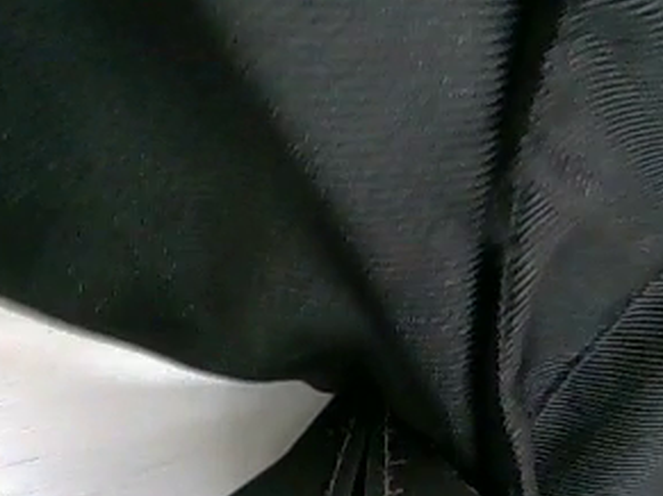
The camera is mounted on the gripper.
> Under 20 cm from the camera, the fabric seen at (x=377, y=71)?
Yep.
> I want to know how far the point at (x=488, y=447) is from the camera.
14 cm.
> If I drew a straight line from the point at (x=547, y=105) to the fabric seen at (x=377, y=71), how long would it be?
3 cm.
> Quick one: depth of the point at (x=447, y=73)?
11 cm.
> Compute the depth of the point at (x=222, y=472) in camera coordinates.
14 cm.
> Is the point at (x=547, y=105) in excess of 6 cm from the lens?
Yep.
